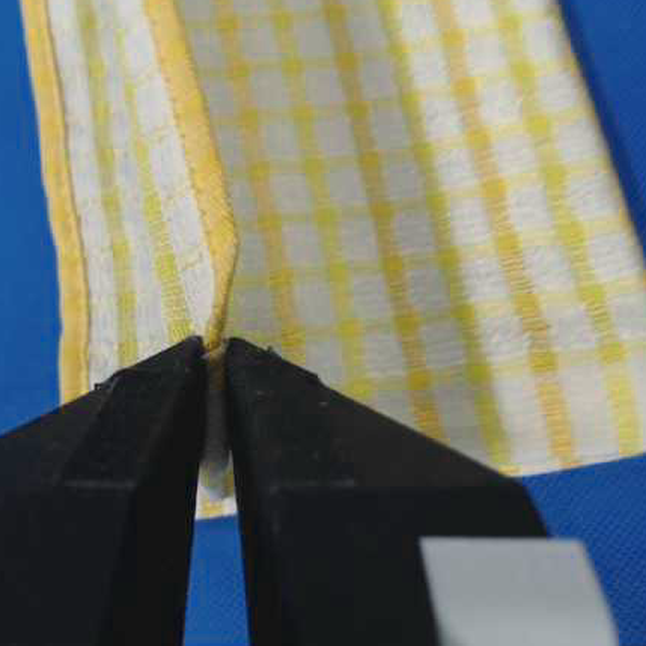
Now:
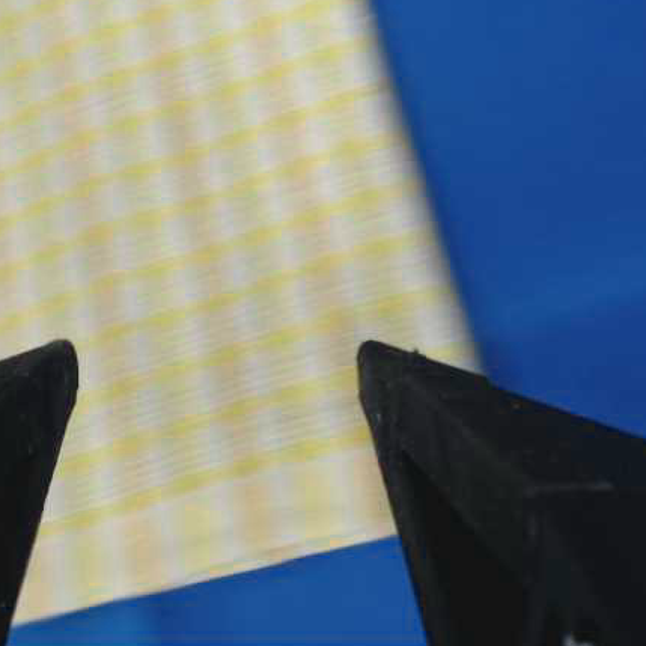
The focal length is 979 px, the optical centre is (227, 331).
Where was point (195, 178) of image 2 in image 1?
[375, 93]
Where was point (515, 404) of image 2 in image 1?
on the gripper
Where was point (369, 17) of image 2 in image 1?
out of view
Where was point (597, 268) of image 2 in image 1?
out of view
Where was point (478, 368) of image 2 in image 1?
out of view
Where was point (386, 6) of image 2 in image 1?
out of view
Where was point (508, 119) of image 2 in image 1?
out of view
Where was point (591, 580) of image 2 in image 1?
on the gripper
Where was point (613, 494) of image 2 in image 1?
on the gripper
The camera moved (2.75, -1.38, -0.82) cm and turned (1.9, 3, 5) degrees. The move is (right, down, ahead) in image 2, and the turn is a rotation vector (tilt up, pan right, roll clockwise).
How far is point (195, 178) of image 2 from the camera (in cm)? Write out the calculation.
Same point in image 1: (375, 93)
Lens distortion: small
Corrected for the turn = (375, 93) rotated by (-1.9, -3, -5) degrees = (303, 119)
Shift in x = 303 - 195 = 108 px
Pixels from centre = 303 - 227 = 76 px
Depth = (focal length · move right - pixels from centre · move ahead) / shift = (979 · 2.75 - 76 · (-0.82)) / 108 = (2692.25 - (-62.32)) / 108 = 2754.57 / 108 = 25.5 cm
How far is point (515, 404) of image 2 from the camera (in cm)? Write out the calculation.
Same point in image 1: it moves with the camera, so can't triangulate
Depth by eye ≈ 11.1 cm
